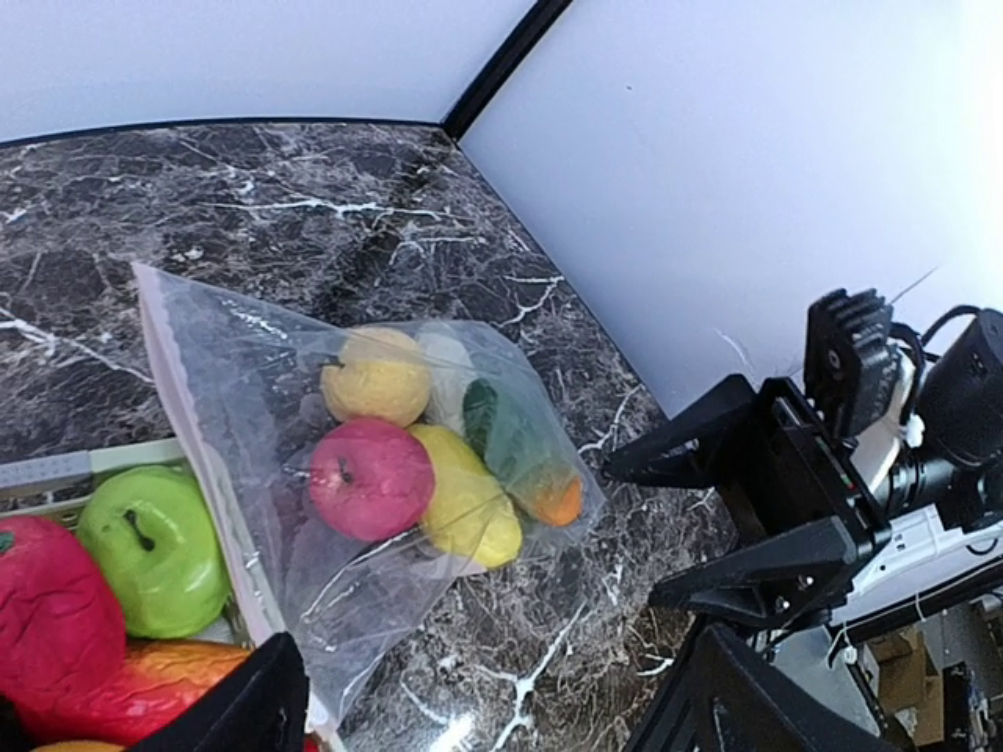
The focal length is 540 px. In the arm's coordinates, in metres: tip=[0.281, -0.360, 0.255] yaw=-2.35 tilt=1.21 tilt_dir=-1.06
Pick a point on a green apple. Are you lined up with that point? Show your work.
Green apple: at (148, 531)
Going straight down, the gripper lands at: (248, 702)
Gap right in the picture ≈ -0.073 m
Gap up in the picture ≈ 0.053 m
Picture right, in the arm's axes = (cos(yaw), sin(yaw)) = (cos(-2.35), sin(-2.35)) = (-0.703, -0.711)
Picture up, in the arm's axes = (-sin(yaw), cos(yaw)) = (0.711, -0.703)
Move = gap right × picture right + gap up × picture up = -0.073 × (-0.703, -0.711) + 0.053 × (0.711, -0.703) = (0.089, 0.015) m
Goal = tip + move = (0.281, -0.360) + (0.089, 0.015) = (0.370, -0.345) m
Distance to move = √(0.089² + 0.015²) = 0.090 m
Lined up (within 0.02 m)? 0.090 ≥ 0.02, so no
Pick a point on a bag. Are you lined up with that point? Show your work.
Bag: at (381, 462)
Going straight down, the gripper lands at: (248, 702)
Gap right in the picture ≈ 0.038 m
Gap up in the picture ≈ 0.142 m
Picture right, in the arm's axes = (cos(yaw), sin(yaw)) = (cos(-2.35), sin(-2.35)) = (-0.703, -0.711)
Picture up, in the arm's axes = (-sin(yaw), cos(yaw)) = (0.711, -0.703)
Move = gap right × picture right + gap up × picture up = 0.038 × (-0.703, -0.711) + 0.142 × (0.711, -0.703) = (0.074, -0.127) m
Goal = tip + move = (0.281, -0.360) + (0.074, -0.127) = (0.355, -0.487) m
Distance to move = √(0.074² + (-0.127)²) = 0.147 m
Lined up (within 0.02 m)? 0.147 ≥ 0.02, so no
